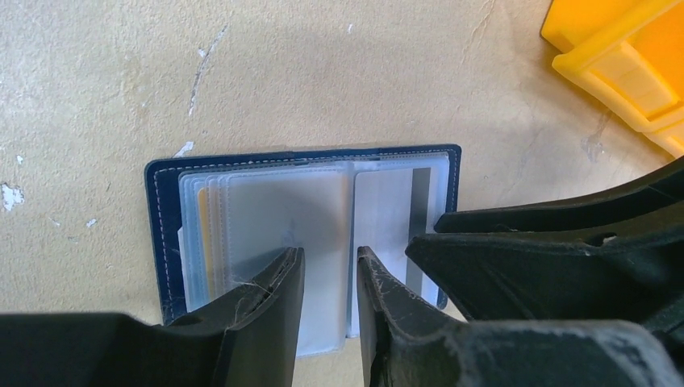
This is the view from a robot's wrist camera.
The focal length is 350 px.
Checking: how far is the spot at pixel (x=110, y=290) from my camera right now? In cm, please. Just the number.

13.3

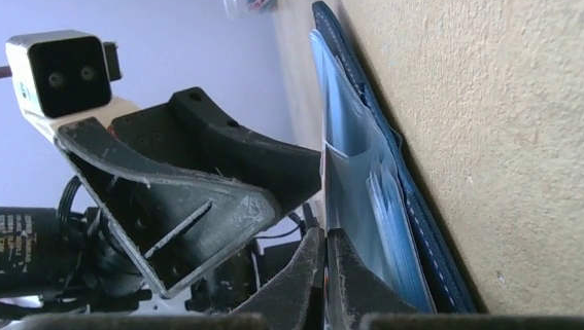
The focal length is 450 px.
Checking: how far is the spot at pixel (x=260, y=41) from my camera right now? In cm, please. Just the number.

71.2

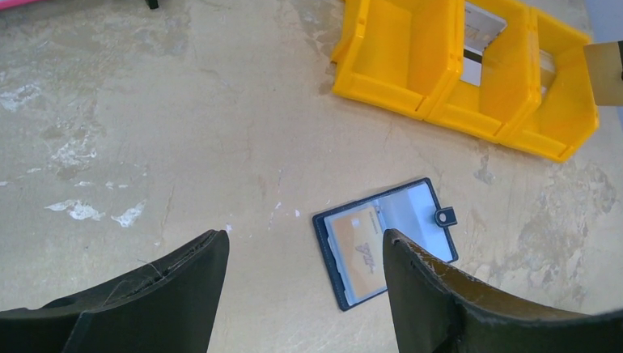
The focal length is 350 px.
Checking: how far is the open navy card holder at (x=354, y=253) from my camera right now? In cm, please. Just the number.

36.8

